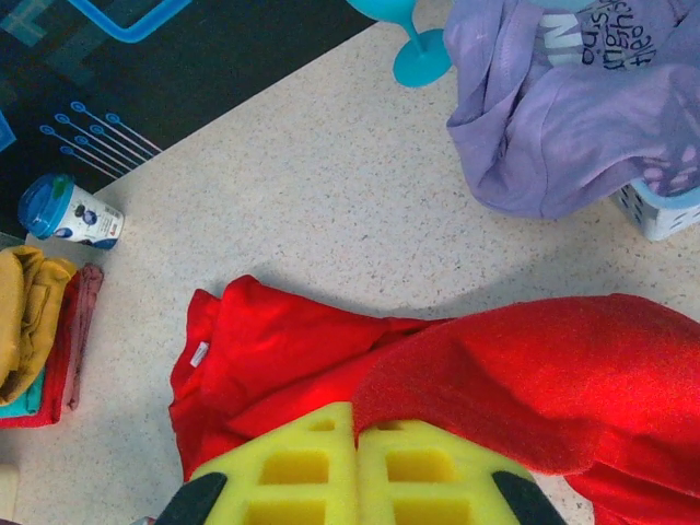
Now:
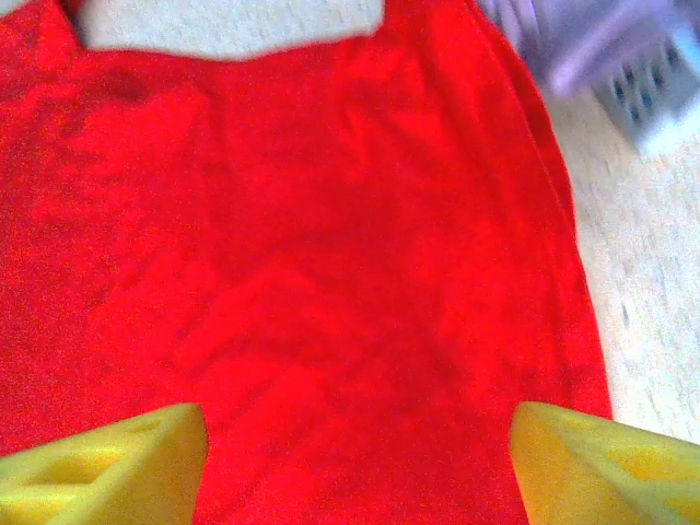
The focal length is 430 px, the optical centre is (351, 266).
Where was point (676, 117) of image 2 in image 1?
[656, 224]
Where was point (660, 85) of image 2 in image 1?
[642, 207]
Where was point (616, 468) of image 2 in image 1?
on the gripper
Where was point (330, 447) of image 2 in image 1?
hidden
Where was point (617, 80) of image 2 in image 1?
[621, 197]
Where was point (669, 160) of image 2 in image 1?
[673, 245]
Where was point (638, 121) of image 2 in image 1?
[641, 222]
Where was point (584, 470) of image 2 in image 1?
on the gripper
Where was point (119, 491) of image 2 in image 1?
on the gripper
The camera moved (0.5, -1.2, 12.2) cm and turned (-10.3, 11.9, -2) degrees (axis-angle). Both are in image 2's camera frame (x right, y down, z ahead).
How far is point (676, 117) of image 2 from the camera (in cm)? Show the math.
Match in image 1: (656, 224)
Lens distortion: small
Without the rotation = (656, 224) rotated by (10.3, -11.9, 2) degrees = (546, 161)
Disparity in x = 546 - 676 = -130 px
Pixels from centre = 546 - 351 = 195 px
Depth = (focal length × move right - pixels from centre × move ahead) / disparity = (430 × 0.5 - 195 × 12.2) / (-130) = (215 - 2379) / (-130) = -2164 / (-130) = 16.6 cm
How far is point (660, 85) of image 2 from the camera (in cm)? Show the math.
Match in image 1: (642, 207)
Lens distortion: small
Without the rotation = (642, 207) rotated by (10.3, -11.9, 2) degrees = (537, 144)
Disparity in x = 537 - 660 = -123 px
Pixels from centre = 537 - 351 = 186 px
Depth = (focal length × move right - pixels from centre × move ahead) / disparity = (430 × 0.5 - 186 × 12.2) / (-123) = (215 - 2269.2) / (-123) = -2054.2 / (-123) = 16.7 cm
